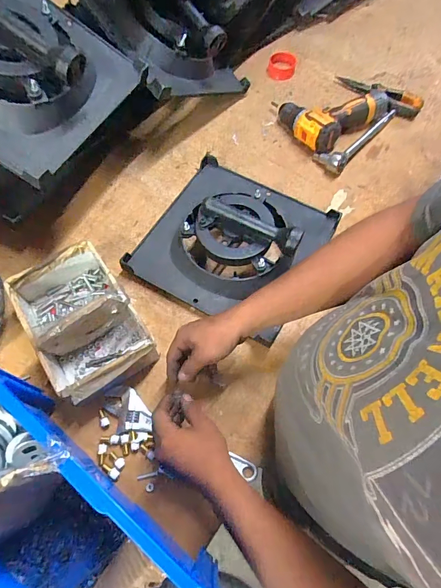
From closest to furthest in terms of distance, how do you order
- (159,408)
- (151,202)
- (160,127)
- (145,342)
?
(159,408) < (145,342) < (151,202) < (160,127)

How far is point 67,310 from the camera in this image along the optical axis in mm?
622

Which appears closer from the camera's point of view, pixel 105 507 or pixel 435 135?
pixel 105 507

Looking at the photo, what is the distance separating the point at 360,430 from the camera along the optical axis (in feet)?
0.803

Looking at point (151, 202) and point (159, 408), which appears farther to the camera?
point (151, 202)

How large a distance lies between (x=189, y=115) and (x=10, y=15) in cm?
39.1

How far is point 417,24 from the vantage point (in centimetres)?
100.0

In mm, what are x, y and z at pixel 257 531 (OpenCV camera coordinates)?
(39, 254, 369)

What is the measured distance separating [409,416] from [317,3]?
3.654 ft

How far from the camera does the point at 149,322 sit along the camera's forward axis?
619mm

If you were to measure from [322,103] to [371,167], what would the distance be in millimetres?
219

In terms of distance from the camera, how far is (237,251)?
60.1cm

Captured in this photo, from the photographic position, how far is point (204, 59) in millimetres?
756

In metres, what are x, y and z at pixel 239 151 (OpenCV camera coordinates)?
(0.040, -0.305, 0.809)

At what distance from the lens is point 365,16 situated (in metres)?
1.043

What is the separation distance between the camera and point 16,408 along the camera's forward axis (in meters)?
0.392

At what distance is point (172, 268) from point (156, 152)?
0.313 metres

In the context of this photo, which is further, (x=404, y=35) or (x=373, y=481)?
(x=404, y=35)

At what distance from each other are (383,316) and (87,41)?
0.651 m

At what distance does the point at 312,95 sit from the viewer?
89.7cm

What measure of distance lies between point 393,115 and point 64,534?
1.009 meters

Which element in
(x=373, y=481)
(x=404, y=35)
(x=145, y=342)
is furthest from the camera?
(x=404, y=35)

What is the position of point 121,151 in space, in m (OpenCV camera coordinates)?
(-0.209, -0.297, 0.787)
